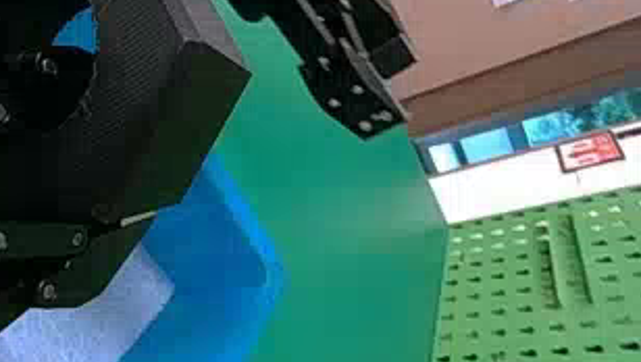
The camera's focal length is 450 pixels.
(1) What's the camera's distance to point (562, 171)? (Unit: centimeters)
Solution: about 130.2 centimeters
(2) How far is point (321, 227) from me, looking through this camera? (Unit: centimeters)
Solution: about 61.6 centimeters
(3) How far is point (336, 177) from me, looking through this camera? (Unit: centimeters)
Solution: about 69.1 centimeters
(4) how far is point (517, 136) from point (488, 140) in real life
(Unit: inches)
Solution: about 8.8 inches
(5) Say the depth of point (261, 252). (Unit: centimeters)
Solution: about 33.6 centimeters
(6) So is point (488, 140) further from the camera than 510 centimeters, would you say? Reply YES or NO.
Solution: NO
